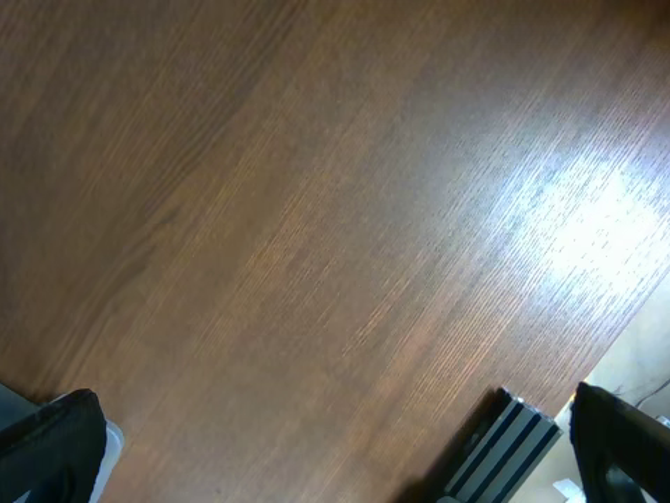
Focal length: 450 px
How far from the camera would you say point (x=482, y=113) is?
(1) 14.5 inches (2) 65.2 inches (3) 138.3 inches (4) 30.8 inches
=> (1) 14.5 inches
What is the distance between the camera and point (x=517, y=464)?
(1) 16.4 inches (2) 25.1 inches (3) 10.7 inches (4) 7.0 inches
=> (1) 16.4 inches
Tell me how far it is between point (x=41, y=458) and point (x=278, y=428).
(1) 14.1 inches (2) 26.0 inches
=> (1) 14.1 inches
Need depth of point (x=41, y=458) from the camera.
(1) 2.7 inches (2) 4.6 inches (3) 1.6 inches (4) 7.8 inches
=> (1) 2.7 inches
So how far away from us is point (x=499, y=309) in this picture?
(1) 15.8 inches (2) 33.4 inches (3) 7.4 inches (4) 3.5 inches
=> (1) 15.8 inches
Where along the depth axis is point (x=497, y=447), counting from the camera?
(1) 16.2 inches (2) 66.2 inches (3) 32.7 inches
=> (1) 16.2 inches
How far away from the viewer does point (x=278, y=428) sit?
(1) 15.9 inches (2) 10.4 inches (3) 24.4 inches
=> (1) 15.9 inches
How far away from the viewer does point (x=154, y=296) sit?
(1) 32.2 inches (2) 14.7 inches
=> (2) 14.7 inches
